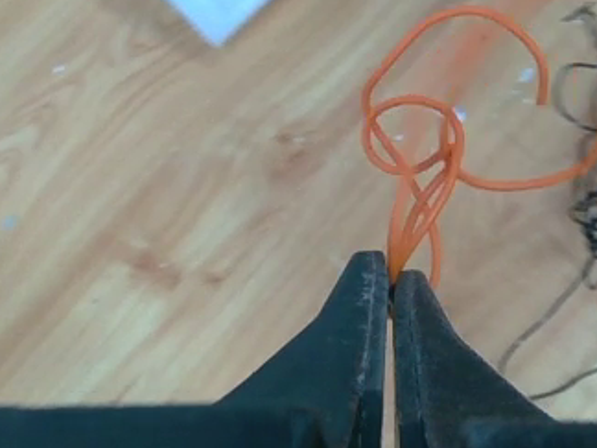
The surface at 231,380 from the surface at 596,365, distance, in millimeters? No need to be exact. Return JSON.
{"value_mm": 175}
Is the surface at 553,318 more distant from the camera than 800 millimetres? Return JSON.
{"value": false}
Report the depth value at the surface at 190,290. [millimeters] No need to be exact. Return JSON.
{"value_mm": 406}
How far is the surface at 231,380 from where the picture was taken, in millimeters? No need to be exact. Return JSON.
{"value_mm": 398}
dist the surface at 275,362 to the surface at 190,290, in millimeters? No need to be exact. Return JSON.
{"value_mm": 312}
So which is further, the surface at 321,142 or the surface at 275,362? Return JSON.
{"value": "surface at 321,142"}
I'm wondering how far the surface at 321,142 is from the surface at 515,148. [millimeters] No need to be exact. Return JSON.
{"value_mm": 96}
